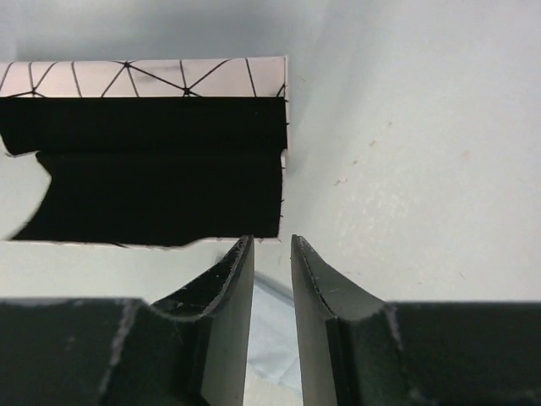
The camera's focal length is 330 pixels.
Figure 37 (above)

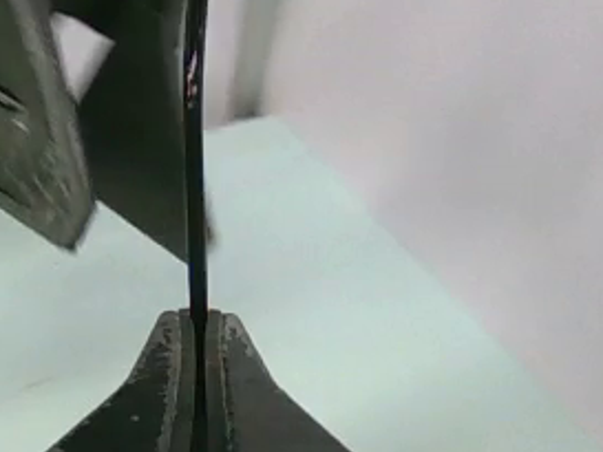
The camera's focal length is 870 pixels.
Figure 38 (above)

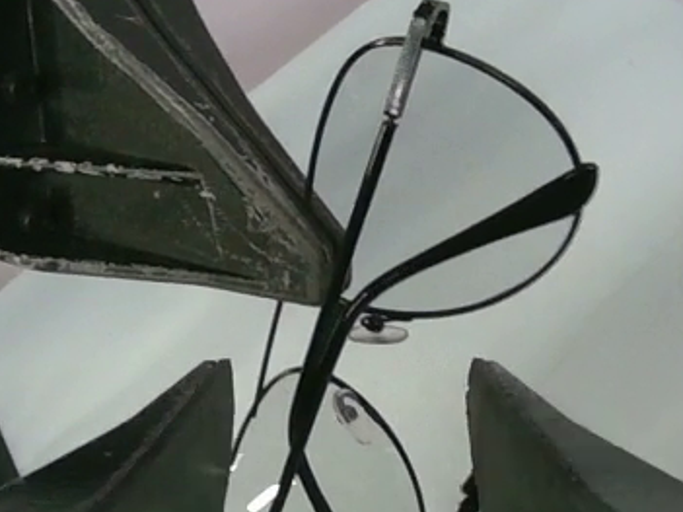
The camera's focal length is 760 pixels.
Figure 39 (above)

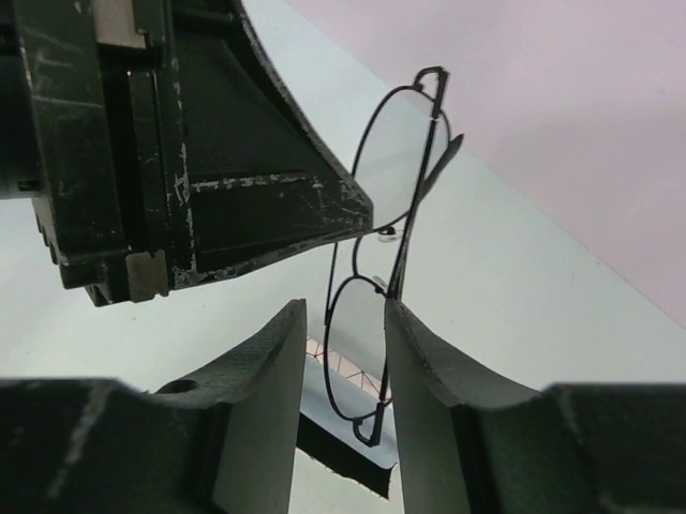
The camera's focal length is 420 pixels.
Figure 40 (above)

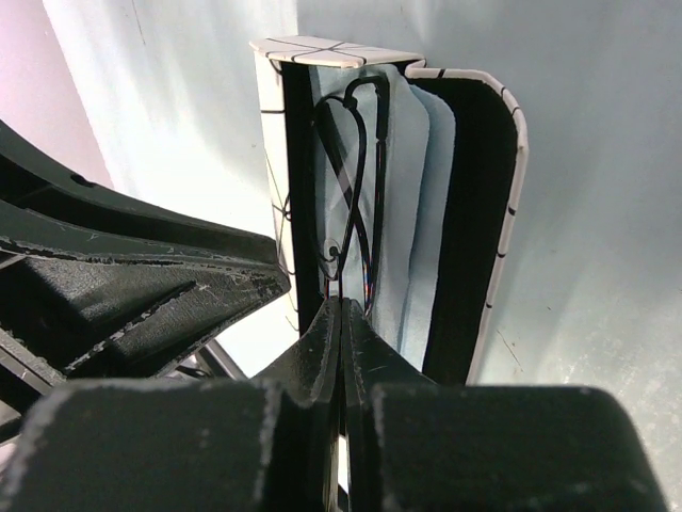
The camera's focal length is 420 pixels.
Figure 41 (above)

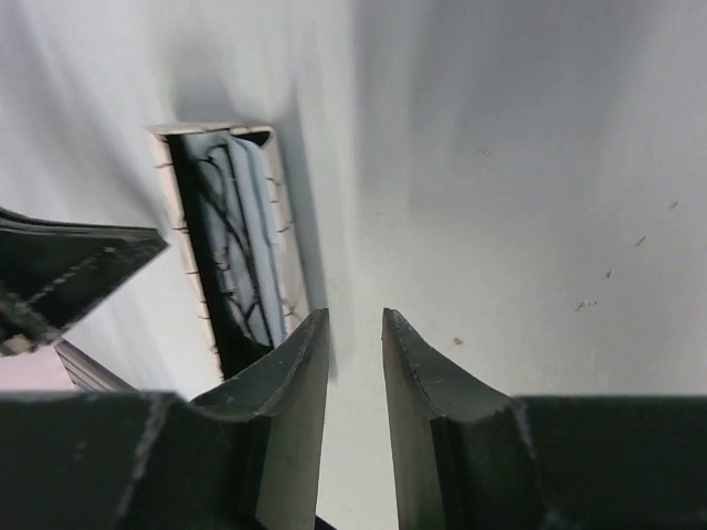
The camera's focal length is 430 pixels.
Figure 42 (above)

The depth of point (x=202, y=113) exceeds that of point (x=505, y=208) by 71 mm.
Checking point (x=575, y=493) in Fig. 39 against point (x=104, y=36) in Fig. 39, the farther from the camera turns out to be point (x=104, y=36) in Fig. 39.
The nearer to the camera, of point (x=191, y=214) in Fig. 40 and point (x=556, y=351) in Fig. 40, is point (x=191, y=214) in Fig. 40.
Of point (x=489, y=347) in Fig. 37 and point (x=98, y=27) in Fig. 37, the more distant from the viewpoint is point (x=98, y=27) in Fig. 37.
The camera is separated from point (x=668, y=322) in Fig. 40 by 573 mm.
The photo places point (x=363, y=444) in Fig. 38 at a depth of 685 mm.
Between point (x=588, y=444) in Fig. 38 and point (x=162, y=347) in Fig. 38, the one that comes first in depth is point (x=162, y=347) in Fig. 38.
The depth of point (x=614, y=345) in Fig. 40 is 543 mm.
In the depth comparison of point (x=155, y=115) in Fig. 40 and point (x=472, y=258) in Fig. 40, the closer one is point (x=155, y=115) in Fig. 40.
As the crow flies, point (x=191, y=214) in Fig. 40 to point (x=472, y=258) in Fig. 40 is 496 mm.
